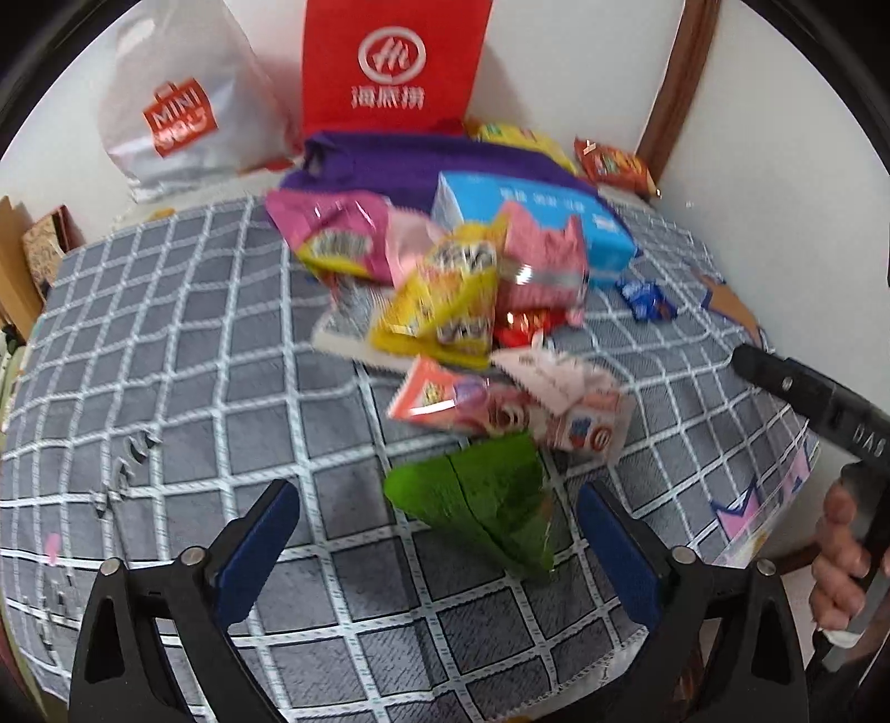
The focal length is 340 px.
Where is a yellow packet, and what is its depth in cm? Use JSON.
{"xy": [445, 301], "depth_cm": 15.9}
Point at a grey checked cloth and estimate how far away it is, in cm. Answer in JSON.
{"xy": [167, 362], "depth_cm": 16.9}
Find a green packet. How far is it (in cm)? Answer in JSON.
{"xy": [490, 495], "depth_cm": 11.1}
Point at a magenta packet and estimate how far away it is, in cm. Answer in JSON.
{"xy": [340, 234], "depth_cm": 18.6}
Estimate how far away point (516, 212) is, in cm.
18.5
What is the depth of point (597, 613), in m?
0.132
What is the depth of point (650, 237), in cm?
38.1
